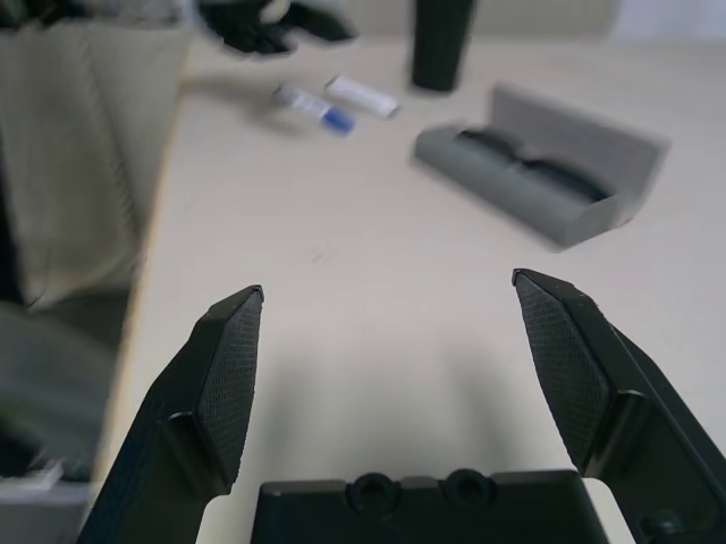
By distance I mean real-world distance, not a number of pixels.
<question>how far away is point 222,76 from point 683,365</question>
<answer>468 millimetres.</answer>
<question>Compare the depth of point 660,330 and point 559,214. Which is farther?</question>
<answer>Point 559,214.</answer>
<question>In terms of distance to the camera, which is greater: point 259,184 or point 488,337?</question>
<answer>Point 259,184.</answer>
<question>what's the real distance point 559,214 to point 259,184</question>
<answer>214 millimetres.</answer>
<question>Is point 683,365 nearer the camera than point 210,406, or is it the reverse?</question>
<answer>Point 210,406.</answer>
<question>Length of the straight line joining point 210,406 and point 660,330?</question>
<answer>244 millimetres.</answer>
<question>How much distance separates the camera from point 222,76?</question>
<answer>470 millimetres.</answer>
